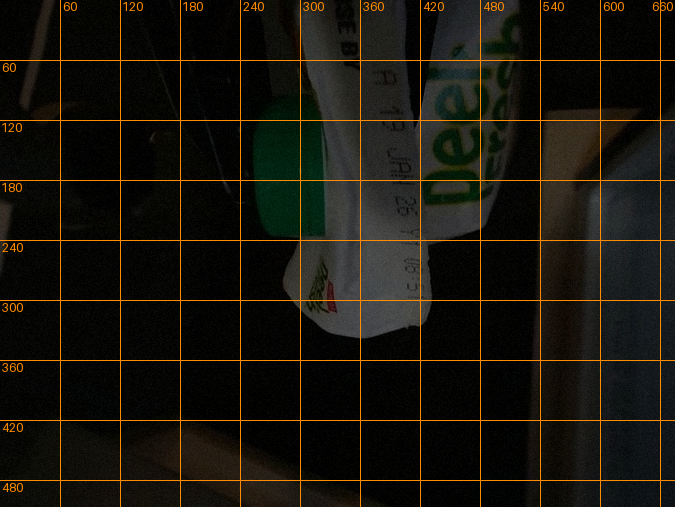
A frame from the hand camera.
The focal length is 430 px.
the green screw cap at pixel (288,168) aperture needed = 0.012 metres
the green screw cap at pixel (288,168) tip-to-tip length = 0.025 metres
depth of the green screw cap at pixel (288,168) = 0.073 metres
